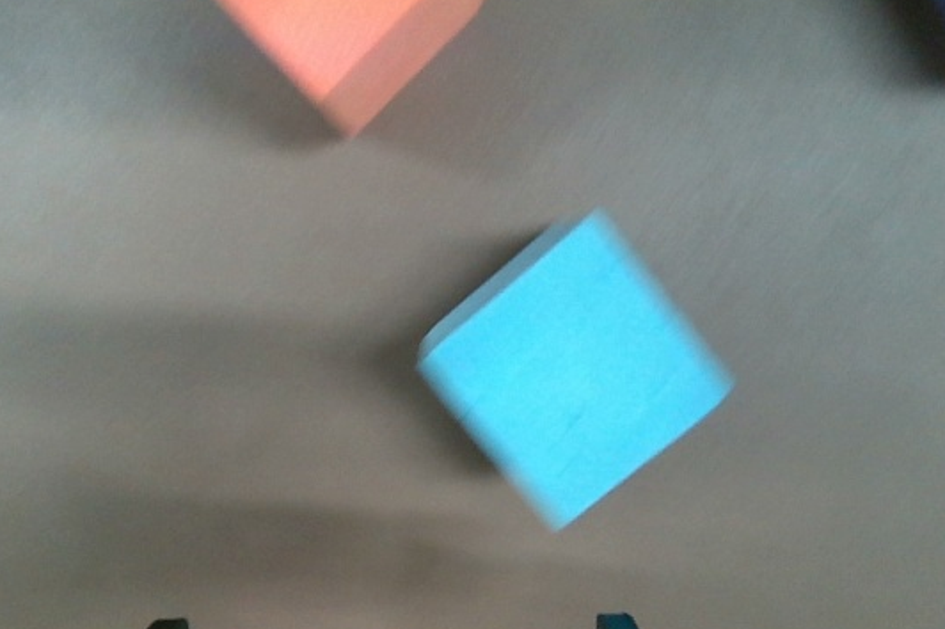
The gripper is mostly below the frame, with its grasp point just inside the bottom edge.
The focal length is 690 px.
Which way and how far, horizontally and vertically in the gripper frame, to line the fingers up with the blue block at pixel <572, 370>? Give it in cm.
Right 4.6 cm and up 5.8 cm
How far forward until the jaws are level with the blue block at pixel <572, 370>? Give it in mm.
26 mm
